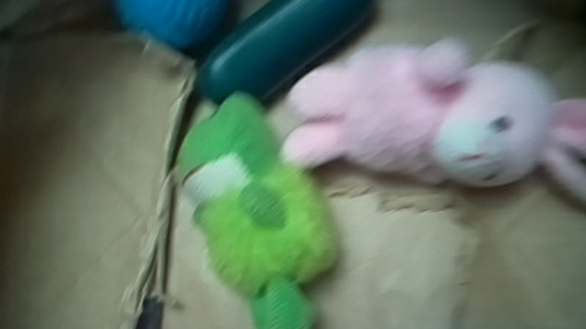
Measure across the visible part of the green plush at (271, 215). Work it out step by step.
True size ≈ 3.9 cm
Edge pixels: (210, 258), (314, 186)
Size in pixels = sqrt((314 - 210)^2 + (258 - 186)^2) = 126 px
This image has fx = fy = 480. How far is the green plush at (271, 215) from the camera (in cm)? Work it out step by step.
Depth = focal length * true size / size in pixels = 480 * 3.9 / 126 = 14.9 cm
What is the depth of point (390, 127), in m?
0.14
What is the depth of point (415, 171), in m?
0.16
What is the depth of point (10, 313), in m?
0.19
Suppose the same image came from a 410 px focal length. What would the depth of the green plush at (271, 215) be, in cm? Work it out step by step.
Depth = focal length * true size / size in pixels = 410 * 3.9 / 126 = 12.7 cm
